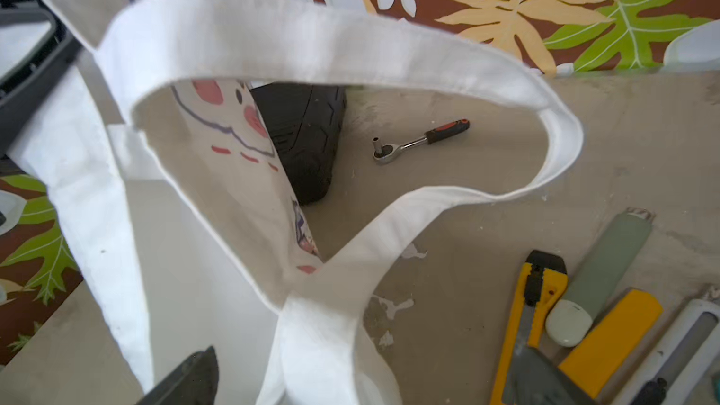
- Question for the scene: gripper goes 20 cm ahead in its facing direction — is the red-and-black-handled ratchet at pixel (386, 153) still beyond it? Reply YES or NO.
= YES
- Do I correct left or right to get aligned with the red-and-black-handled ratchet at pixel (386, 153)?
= right
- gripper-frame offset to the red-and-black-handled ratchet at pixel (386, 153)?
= 3.5 cm to the right; 8.8 cm down; 39.7 cm forward
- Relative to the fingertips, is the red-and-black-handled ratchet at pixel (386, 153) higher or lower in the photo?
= higher
